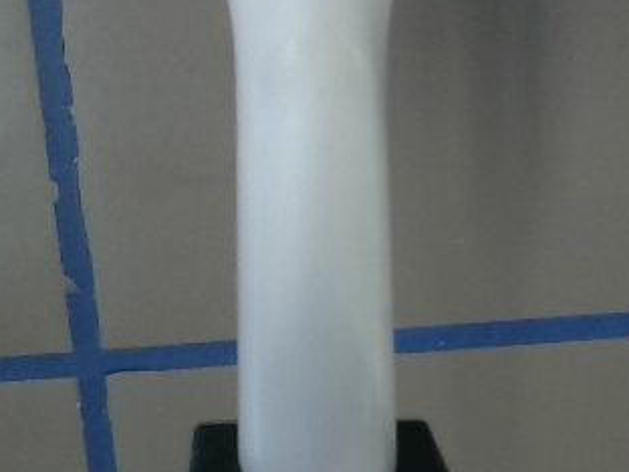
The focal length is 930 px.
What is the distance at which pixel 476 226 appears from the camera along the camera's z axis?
310mm

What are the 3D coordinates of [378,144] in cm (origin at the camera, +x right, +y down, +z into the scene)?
(0.9, -1.4, 13.8)

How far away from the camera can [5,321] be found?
306mm

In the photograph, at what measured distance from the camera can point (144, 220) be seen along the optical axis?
296mm

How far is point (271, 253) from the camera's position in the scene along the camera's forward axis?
0.135 m

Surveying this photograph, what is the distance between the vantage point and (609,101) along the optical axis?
29.5 centimetres

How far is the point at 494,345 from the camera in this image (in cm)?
33.0

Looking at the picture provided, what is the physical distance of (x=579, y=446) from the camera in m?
0.352

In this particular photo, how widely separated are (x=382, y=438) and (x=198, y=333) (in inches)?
7.21

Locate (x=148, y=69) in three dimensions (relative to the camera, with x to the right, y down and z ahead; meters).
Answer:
(-0.050, -0.050, 0.274)

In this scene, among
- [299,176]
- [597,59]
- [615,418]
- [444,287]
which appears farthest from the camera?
[615,418]

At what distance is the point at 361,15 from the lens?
0.134 metres

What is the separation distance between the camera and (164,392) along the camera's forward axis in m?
0.324

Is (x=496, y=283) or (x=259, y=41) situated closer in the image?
(x=259, y=41)

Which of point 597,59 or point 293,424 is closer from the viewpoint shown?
point 293,424

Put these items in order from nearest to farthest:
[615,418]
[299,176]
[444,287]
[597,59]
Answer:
[299,176]
[597,59]
[444,287]
[615,418]

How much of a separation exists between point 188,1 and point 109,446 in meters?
0.160

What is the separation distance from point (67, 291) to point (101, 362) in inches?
1.13

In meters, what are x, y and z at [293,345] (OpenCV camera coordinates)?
(-0.003, 0.015, 0.135)

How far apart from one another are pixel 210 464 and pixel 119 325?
0.173 metres

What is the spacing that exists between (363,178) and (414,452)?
4.5cm

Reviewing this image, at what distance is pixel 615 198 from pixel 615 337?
5.3 cm

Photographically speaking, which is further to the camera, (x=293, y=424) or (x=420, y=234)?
(x=420, y=234)
